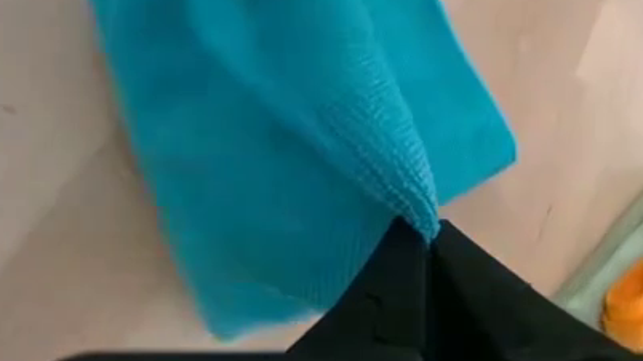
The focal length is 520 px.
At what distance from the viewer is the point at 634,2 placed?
1.165 feet

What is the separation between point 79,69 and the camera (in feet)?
0.630

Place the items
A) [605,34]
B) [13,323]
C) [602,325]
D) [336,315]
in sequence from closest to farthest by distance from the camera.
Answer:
[336,315] → [13,323] → [602,325] → [605,34]

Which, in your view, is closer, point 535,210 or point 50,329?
point 50,329

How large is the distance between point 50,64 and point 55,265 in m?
0.070

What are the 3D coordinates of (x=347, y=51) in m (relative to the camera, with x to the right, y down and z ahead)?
(0.006, -0.029, 0.118)

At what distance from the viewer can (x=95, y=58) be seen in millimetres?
194

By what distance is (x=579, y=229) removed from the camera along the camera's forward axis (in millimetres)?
304

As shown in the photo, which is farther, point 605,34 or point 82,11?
point 605,34

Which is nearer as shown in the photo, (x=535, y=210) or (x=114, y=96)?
(x=114, y=96)

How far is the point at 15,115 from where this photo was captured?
182mm

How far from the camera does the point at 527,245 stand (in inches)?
11.14

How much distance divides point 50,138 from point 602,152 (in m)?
0.305

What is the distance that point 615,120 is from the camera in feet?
1.087

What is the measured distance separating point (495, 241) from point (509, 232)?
12 millimetres

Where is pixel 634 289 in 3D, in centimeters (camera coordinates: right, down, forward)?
(16.6, 5.8, 26.6)

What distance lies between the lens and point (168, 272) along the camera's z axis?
0.199 m

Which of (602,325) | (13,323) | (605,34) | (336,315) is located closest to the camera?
(336,315)

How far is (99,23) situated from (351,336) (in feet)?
0.557

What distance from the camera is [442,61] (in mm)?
258

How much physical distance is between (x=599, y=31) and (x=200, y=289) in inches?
11.90

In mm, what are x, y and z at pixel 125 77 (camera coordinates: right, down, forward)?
(-69, -37, 190)

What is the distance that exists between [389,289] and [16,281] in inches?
5.89
